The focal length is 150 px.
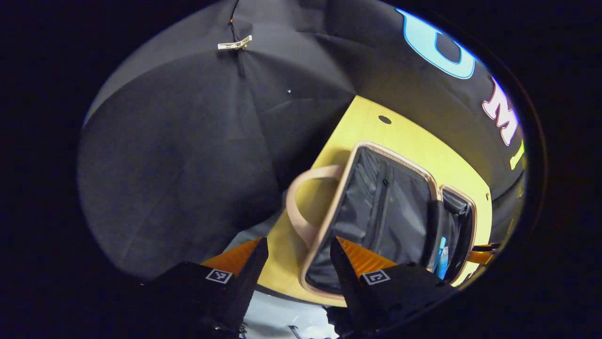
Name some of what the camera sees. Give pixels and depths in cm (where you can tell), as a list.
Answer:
- bottle [441, 258]
- table [376, 136]: 42.4 cm
- suitcase [376, 212]: 22.3 cm
- metal clip [233, 44]

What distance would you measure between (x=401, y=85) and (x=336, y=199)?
52.2 centimetres

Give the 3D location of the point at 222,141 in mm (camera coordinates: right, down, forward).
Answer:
(-231, -99, 380)

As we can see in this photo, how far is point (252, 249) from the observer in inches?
4.24

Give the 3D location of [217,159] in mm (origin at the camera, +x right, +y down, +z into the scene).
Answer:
(-254, -45, 397)

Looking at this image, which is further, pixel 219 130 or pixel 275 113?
pixel 275 113

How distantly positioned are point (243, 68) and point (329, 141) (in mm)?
339

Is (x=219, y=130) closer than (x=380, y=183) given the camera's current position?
No

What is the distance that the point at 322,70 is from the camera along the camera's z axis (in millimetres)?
415

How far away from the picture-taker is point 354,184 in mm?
248

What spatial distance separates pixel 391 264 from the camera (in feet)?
0.243

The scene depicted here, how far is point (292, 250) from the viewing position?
0.707 feet

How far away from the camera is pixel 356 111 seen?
1.627 feet

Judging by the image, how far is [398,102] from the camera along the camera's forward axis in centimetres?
45.9

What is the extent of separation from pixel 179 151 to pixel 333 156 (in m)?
0.405

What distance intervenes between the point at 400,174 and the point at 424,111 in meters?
0.415

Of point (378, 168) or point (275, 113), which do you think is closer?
point (378, 168)

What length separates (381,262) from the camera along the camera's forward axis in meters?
0.079
